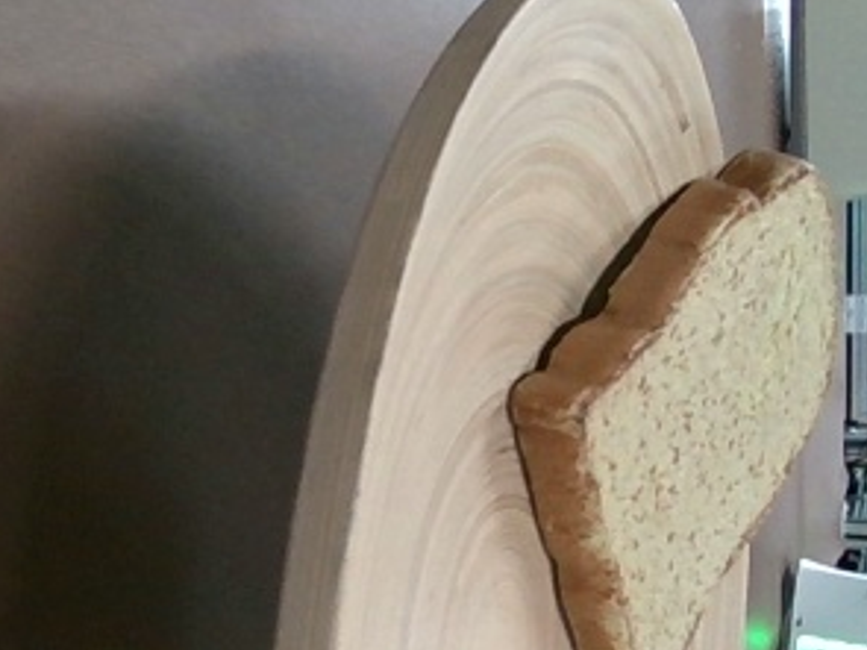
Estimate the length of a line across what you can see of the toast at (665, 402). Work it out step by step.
Actual size ≈ 13.7 cm
Opposite edges: (556, 596), (800, 163)
Size in the image = √((800 - 556)² + (596 - 163)²) = 497 px
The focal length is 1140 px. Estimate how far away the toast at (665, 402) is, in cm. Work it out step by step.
Distance from the camera = focal length · actual size / size in the image = 1140 · 13.7 / 497 = 31.4 cm
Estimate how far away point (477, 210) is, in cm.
20.9
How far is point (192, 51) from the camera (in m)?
0.264
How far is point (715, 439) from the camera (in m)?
0.309
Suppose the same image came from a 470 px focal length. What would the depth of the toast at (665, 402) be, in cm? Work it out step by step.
Distance from the camera = focal length · actual size / size in the image = 470 · 13.7 / 497 = 13.0 cm
